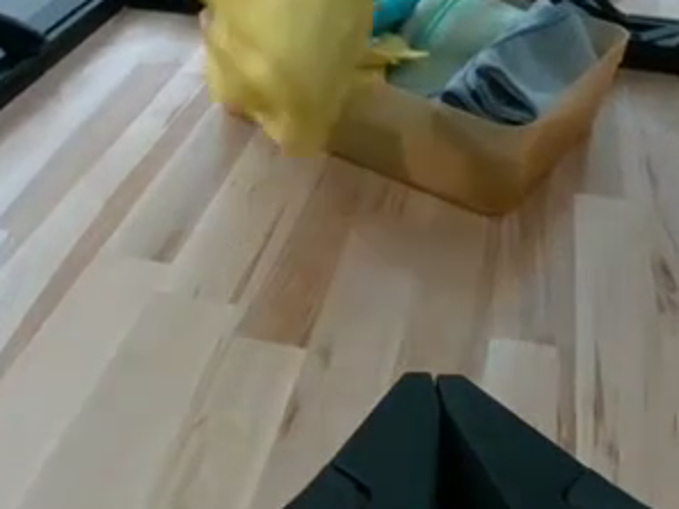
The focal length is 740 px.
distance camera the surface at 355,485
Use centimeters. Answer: 6.9 centimeters, roughly.
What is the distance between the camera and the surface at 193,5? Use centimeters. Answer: Depth: 69.5 centimeters.
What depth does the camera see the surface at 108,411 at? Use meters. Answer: 0.344 meters or so.
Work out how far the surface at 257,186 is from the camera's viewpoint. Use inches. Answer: About 19.2 inches.
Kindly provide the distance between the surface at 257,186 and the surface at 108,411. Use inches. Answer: Around 7.6 inches, point to point.
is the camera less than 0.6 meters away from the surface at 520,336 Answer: Yes
